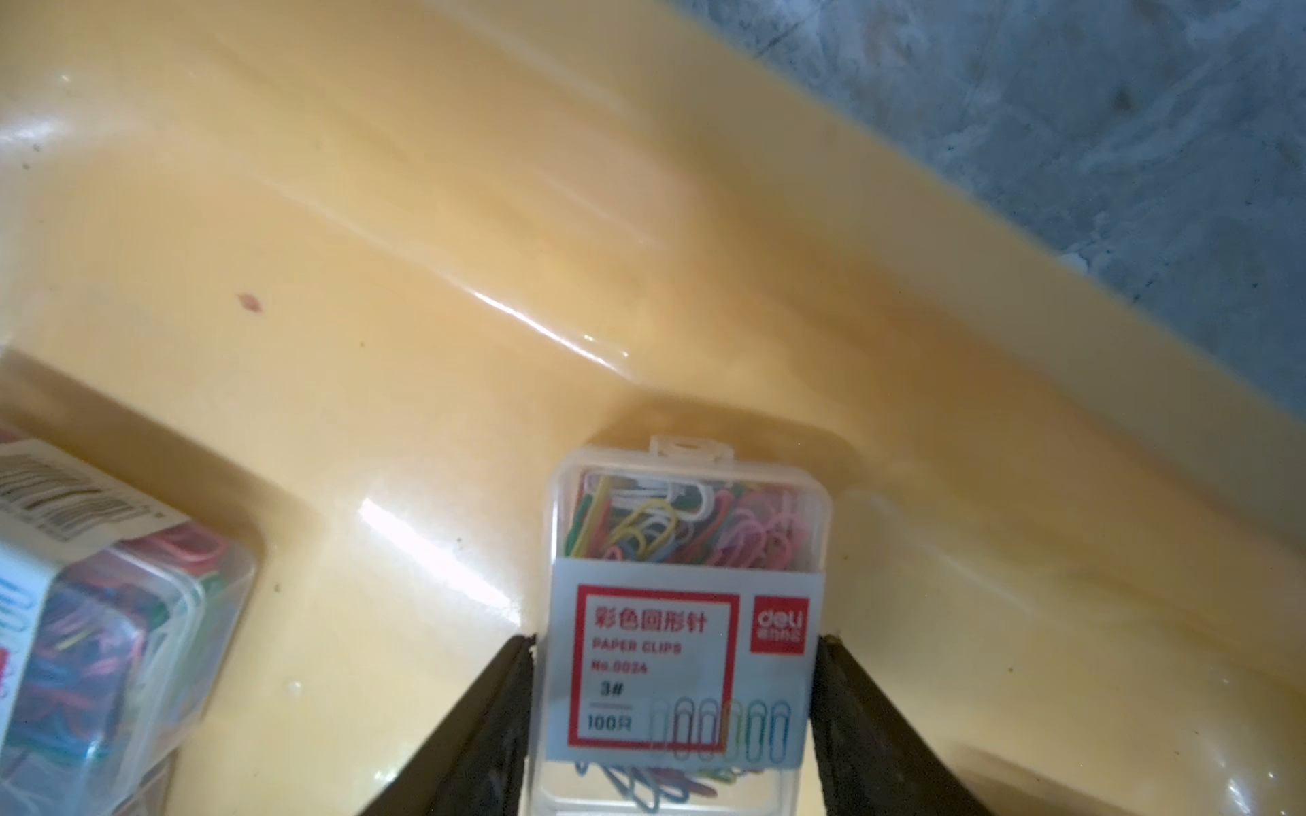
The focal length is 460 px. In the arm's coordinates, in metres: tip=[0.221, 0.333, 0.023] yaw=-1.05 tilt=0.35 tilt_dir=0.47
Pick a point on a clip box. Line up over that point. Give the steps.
Clip box: pixel (688, 538)
Spot straight below the gripper: (665, 666)
Gap right in the image ≈ 0.004 m
Gap up in the image ≈ 0.029 m
Image right, in the arm's axes = (cos(yaw), sin(yaw)) = (cos(-1.05), sin(-1.05)) = (0.498, -0.867)
Image up, in the arm's axes = (-sin(yaw), cos(yaw)) = (0.867, 0.498)
Move = gap right · image right + gap up · image up = 0.004 · (0.498, -0.867) + 0.029 · (0.867, 0.498) = (0.027, 0.011) m
Goal = tip + move = (0.221, 0.333) + (0.027, 0.011) = (0.248, 0.344) m
Distance to move = √(0.027² + 0.011²) = 0.029 m
Lined up to begin with (within 0.02 m)? 0.029 ≥ 0.02, so no
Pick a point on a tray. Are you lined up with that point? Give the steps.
Tray: pixel (423, 283)
Spot straight below the gripper: (665, 666)
Gap right in the image ≈ -0.051 m
Gap up in the image ≈ 0.073 m
Image right, in the arm's axes = (cos(yaw), sin(yaw)) = (cos(-1.05), sin(-1.05)) = (0.498, -0.867)
Image up, in the arm's axes = (-sin(yaw), cos(yaw)) = (0.867, 0.498)
Move = gap right · image right + gap up · image up = -0.051 · (0.498, -0.867) + 0.073 · (0.867, 0.498) = (0.038, 0.081) m
Goal = tip + move = (0.221, 0.333) + (0.038, 0.081) = (0.259, 0.414) m
Distance to move = √(0.038² + 0.081²) = 0.089 m
Lined up (within 0.02 m)? 0.089 ≥ 0.02, so no
